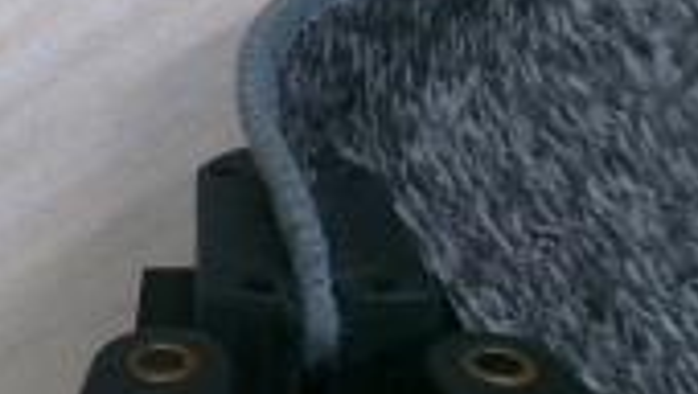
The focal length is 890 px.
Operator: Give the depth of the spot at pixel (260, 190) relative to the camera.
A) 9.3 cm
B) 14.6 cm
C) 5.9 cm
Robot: A
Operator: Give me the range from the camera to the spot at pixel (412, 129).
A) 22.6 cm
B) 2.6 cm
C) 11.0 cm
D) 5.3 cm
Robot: C
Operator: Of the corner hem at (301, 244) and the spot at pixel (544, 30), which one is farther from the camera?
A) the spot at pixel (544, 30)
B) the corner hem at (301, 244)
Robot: A
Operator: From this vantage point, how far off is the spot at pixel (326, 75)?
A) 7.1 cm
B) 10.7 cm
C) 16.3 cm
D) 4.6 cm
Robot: B
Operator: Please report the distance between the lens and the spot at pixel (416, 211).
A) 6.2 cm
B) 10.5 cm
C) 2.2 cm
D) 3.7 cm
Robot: B
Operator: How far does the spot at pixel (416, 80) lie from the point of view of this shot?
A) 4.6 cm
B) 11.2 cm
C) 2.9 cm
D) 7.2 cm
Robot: B
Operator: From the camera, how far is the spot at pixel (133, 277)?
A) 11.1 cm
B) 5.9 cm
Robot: A
